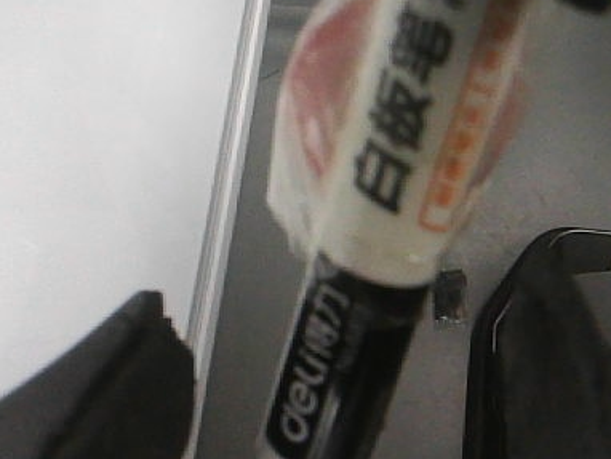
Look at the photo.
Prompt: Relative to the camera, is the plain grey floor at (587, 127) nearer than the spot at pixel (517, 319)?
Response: no

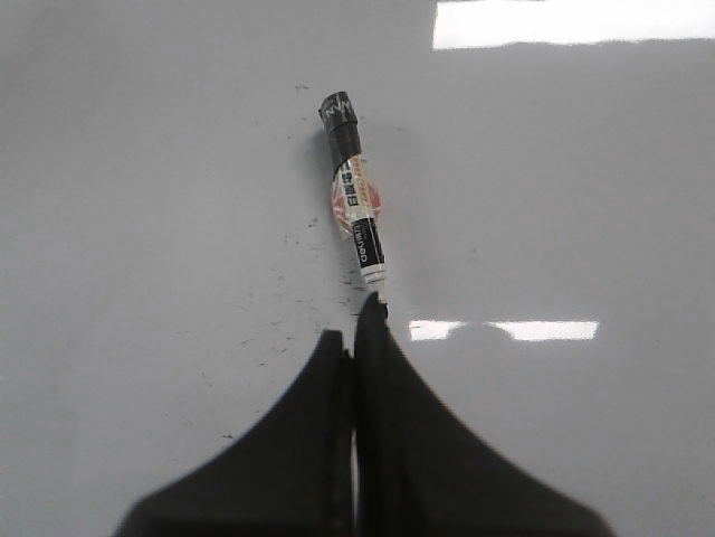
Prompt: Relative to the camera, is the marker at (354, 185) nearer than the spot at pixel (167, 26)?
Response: yes

